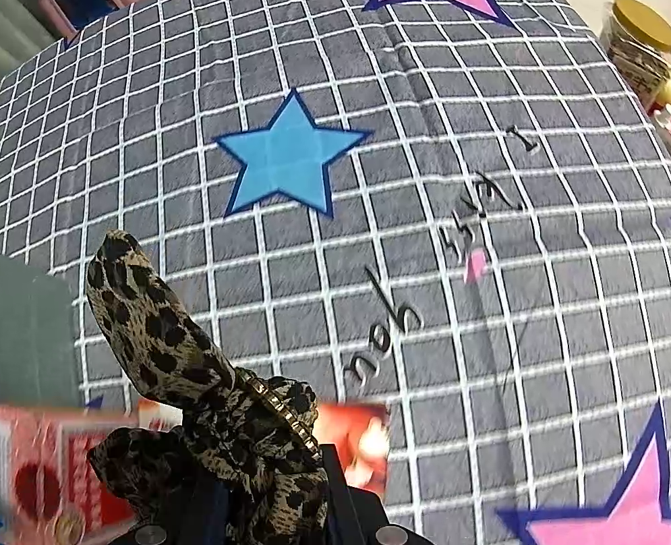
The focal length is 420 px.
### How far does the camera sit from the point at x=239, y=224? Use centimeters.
31.8

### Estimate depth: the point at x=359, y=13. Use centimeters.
37.7

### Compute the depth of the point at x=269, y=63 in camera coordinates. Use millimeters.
368

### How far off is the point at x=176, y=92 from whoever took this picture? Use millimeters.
376

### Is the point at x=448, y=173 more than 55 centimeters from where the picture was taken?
No

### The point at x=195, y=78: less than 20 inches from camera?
Yes

